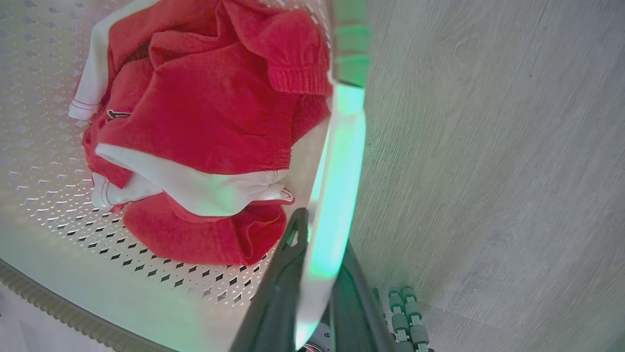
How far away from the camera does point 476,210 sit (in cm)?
38.2

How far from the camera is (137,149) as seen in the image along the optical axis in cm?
13.0

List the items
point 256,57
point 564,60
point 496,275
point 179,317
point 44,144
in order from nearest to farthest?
point 256,57 → point 179,317 → point 44,144 → point 564,60 → point 496,275

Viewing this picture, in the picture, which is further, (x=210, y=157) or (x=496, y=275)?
(x=496, y=275)

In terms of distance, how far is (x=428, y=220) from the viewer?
1.315 feet

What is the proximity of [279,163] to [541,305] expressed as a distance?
546mm

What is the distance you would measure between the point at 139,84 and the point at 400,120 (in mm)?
332

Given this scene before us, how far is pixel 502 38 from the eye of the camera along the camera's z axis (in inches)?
12.67

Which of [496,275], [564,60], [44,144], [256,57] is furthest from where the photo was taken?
[496,275]

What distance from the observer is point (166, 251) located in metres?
0.189

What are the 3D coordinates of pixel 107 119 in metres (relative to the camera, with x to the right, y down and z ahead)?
(-0.143, -0.039, 0.164)

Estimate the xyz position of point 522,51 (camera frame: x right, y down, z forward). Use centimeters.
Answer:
(29.5, -17.3, 32.1)

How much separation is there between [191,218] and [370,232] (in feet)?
1.085

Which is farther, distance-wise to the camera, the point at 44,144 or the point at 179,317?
the point at 44,144

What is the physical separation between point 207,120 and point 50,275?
6.75 inches

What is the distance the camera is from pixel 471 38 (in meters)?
0.328

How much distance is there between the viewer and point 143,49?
0.150 m

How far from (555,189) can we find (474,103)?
0.186 m

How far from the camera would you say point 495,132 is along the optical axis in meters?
0.350

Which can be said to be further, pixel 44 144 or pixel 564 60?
pixel 564 60

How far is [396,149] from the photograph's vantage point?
382mm

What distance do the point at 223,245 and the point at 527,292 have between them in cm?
52.0

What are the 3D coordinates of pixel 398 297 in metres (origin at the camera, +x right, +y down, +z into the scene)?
(0.161, 0.228, 0.440)
